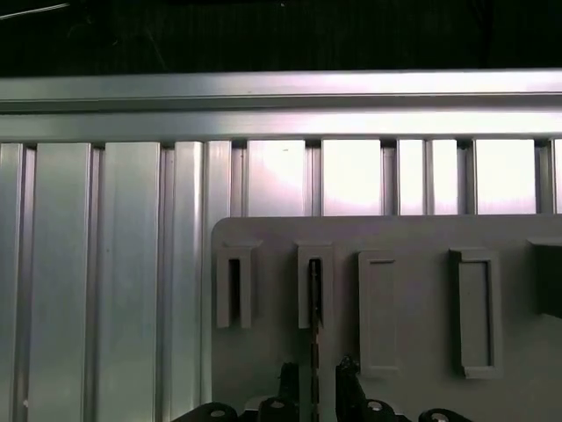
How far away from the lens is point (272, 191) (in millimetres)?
183

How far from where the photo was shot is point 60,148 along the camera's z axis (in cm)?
18.7

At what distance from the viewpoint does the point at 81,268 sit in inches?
7.29

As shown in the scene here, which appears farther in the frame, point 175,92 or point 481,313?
point 175,92

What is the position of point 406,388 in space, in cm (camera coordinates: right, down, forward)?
(6.3, 8.6, 17.3)

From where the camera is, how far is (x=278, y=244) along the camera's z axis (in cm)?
17.6

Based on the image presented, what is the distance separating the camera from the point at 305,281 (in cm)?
15.9

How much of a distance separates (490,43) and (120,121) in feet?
3.617

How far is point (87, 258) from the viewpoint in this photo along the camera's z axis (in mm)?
185

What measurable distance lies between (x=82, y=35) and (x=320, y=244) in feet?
3.725

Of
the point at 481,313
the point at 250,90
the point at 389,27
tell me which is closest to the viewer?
the point at 481,313

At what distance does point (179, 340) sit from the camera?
0.601 ft

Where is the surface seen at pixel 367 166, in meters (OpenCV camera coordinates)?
(0.046, -0.026, 0.182)

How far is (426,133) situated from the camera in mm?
181

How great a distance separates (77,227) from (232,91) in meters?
0.110

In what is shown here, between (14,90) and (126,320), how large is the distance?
138 mm

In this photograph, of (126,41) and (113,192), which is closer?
(113,192)

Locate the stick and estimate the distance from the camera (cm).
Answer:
[313,300], 15.6 cm
